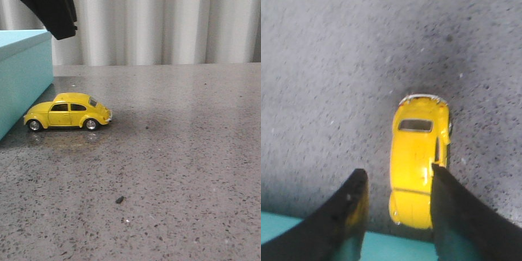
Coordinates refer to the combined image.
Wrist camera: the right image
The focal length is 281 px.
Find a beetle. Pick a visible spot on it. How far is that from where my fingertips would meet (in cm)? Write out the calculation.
Where the fingertips would meet: pixel (396, 201), depth ≈ 11.6 cm
Beetle: pixel (416, 162), depth ≈ 20.3 cm
Ahead = object depth − fingertip depth = 20.3 − 11.6 = 8.7 cm
Right of the fingertips ≈ 1.5 cm
Down from the fingertips ≈ -0.4 cm
Total distance = √(ahead² + right² + down²) = √(8.7² + 1.5² + (-0.4)²) = 8.8 cm
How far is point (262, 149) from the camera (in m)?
0.30
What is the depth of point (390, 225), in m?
0.25
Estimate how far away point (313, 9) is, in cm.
26.4
